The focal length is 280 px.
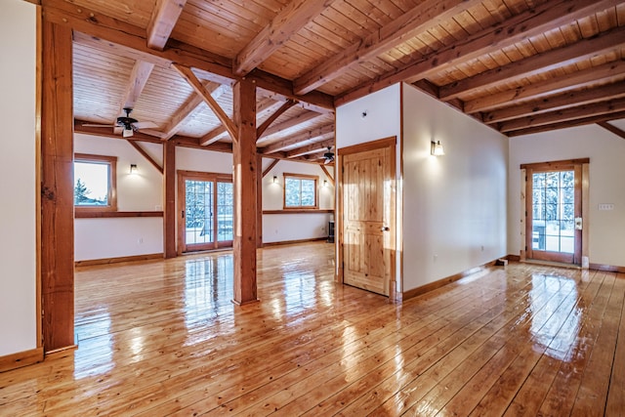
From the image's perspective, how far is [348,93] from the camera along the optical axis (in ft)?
14.9

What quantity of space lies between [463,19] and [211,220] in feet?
23.5

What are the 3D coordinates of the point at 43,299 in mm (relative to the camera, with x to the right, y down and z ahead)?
(-2294, 774, 2422)

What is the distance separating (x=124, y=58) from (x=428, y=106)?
13.7 feet

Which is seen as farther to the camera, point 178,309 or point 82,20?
point 178,309

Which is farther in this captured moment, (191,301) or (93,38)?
(191,301)

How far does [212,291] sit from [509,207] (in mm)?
6764

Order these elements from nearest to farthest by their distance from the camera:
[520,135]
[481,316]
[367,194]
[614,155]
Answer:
[481,316] → [367,194] → [614,155] → [520,135]

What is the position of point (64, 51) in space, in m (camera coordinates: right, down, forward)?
(-2.21, -1.40, 2.53)

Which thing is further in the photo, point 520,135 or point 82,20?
point 520,135

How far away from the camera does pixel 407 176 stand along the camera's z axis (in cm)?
393

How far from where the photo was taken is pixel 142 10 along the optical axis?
2.67 metres

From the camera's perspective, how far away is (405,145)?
3875 millimetres

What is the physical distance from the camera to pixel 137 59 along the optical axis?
3.07 metres

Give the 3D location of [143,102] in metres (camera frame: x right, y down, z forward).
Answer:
(-3.02, -1.90, 5.06)

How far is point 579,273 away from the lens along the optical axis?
5.30m

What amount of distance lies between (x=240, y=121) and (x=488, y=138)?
514 cm

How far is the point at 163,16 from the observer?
2.49 m

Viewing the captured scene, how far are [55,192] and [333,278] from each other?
12.8 ft

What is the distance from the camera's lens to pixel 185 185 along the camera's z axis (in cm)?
756

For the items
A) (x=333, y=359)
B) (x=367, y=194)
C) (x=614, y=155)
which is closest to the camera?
(x=333, y=359)

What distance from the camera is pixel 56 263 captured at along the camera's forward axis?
249 cm

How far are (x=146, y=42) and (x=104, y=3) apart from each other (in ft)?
1.42
